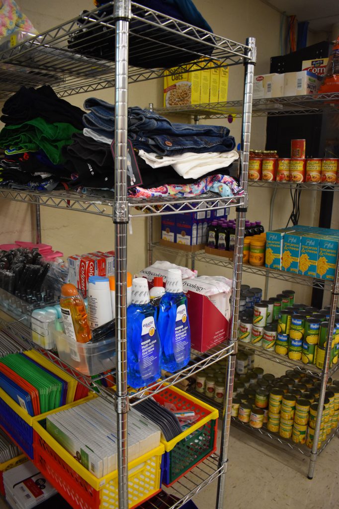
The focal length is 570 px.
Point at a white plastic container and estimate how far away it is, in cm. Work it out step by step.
Pixel: (99, 301)
Endpoints: (99, 276), (99, 326)
Apparent span = 326 - 276 = 50 px
Physical span ≈ 12.3 cm
Depth = focal length × physical span / apparent span = 570 × 12.3 / 50 = 140.2 cm
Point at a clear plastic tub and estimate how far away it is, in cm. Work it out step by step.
Pixel: (86, 354)
Endpoints: (56, 344), (115, 362)
Apparent span = √((115 - 56)² + (362 - 344)²) = 62 px
Physical span ≈ 14.9 cm
Depth = focal length × physical span / apparent span = 570 × 14.9 / 62 = 137.0 cm
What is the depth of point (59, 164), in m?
1.510
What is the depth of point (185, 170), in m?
1.379
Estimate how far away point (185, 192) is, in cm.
143.0
